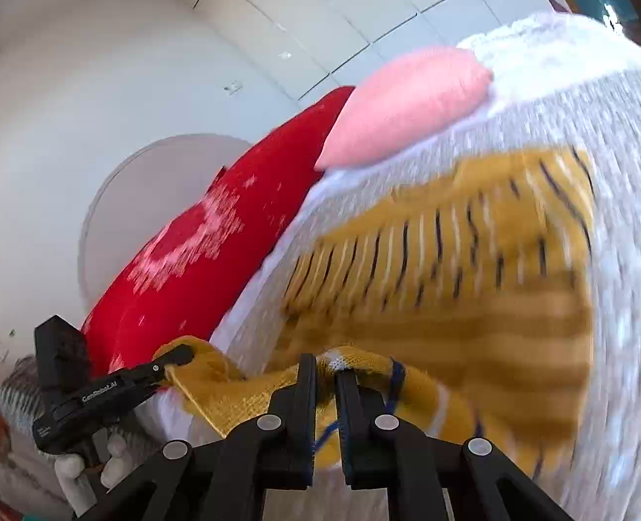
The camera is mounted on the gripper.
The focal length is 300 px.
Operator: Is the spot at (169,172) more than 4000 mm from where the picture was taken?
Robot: nope
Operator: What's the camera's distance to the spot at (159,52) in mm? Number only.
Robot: 1611
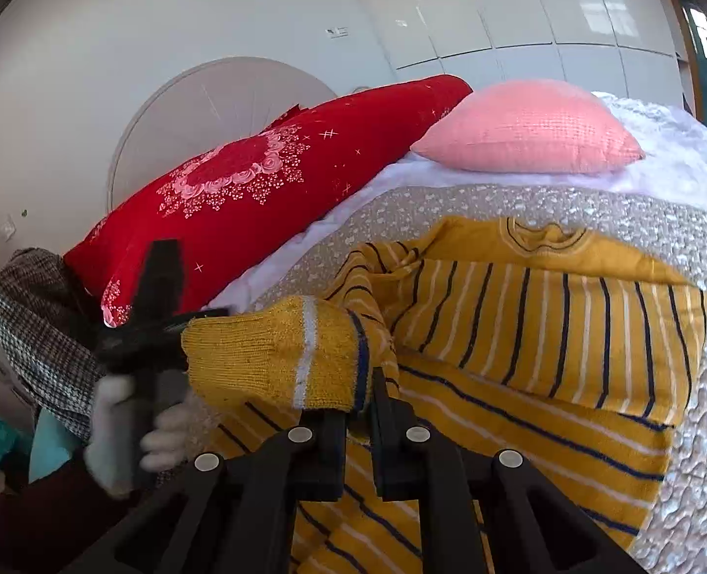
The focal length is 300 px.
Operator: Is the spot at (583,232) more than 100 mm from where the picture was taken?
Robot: yep
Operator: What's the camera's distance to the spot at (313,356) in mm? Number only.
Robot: 99
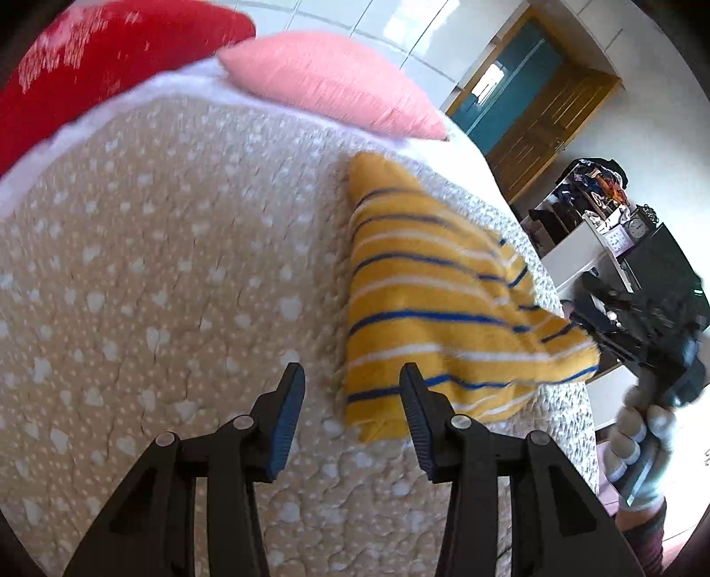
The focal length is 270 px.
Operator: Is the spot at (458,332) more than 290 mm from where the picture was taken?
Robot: nope
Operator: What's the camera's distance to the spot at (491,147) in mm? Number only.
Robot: 2775
